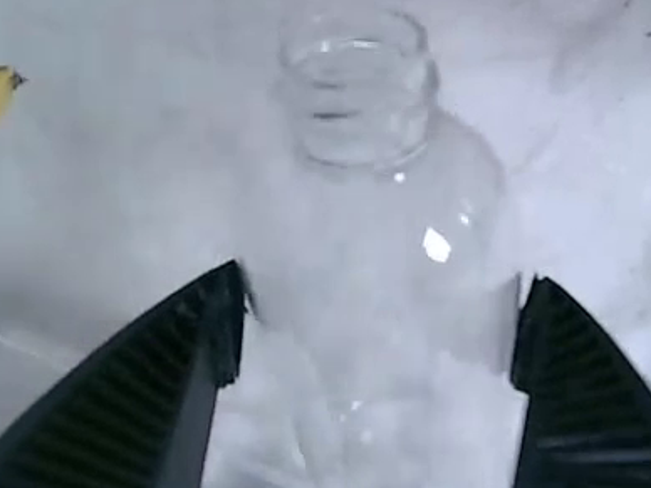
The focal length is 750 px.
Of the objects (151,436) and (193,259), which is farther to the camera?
(193,259)

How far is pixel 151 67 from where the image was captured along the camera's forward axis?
6.91 inches

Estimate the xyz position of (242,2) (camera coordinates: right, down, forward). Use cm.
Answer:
(-1.9, -5.6, 17.4)

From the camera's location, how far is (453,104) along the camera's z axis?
0.582 feet

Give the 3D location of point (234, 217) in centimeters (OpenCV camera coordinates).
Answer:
(-2.2, -0.6, 18.1)

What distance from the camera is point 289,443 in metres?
0.19

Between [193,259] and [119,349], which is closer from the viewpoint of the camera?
[119,349]

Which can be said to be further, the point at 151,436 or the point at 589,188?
the point at 589,188

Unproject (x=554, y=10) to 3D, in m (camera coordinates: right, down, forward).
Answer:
(0.053, -0.054, 0.174)

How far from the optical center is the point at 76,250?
0.18m

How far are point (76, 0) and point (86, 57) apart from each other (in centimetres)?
1.3

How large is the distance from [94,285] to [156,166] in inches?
1.30

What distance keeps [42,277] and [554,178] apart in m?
0.12

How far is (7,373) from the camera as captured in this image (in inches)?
7.40

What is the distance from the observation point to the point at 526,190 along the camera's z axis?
18.0 cm

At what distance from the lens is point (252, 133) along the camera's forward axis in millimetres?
178

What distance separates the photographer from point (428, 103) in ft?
0.58

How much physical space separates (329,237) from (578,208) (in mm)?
59

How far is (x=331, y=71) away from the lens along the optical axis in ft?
0.57

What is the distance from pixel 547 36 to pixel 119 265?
11.5 cm
